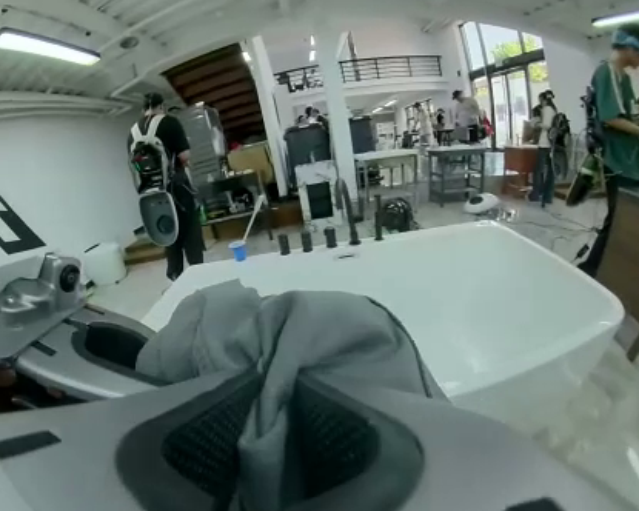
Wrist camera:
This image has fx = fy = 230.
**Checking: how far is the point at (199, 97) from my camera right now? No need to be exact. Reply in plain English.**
Looking through the camera, the point at (199, 97) is about 3.0 meters away.

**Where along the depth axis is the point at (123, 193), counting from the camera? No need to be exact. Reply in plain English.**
The depth at the point at (123, 193) is 3.0 meters.

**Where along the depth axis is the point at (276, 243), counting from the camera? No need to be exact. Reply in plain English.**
In this image, the depth of the point at (276, 243) is roughly 2.6 meters.

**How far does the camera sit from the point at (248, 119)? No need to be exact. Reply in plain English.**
The point at (248, 119) appears at a camera distance of 3.9 meters.

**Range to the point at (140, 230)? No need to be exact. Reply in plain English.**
From the viewpoint of this photo, the point at (140, 230) is 3.3 meters away.

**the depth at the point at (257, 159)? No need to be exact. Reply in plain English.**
The point at (257, 159) has a depth from the camera of 2.7 meters.

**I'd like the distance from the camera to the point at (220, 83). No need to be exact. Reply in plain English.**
Along the camera's viewing axis, the point at (220, 83) is 2.9 meters out.

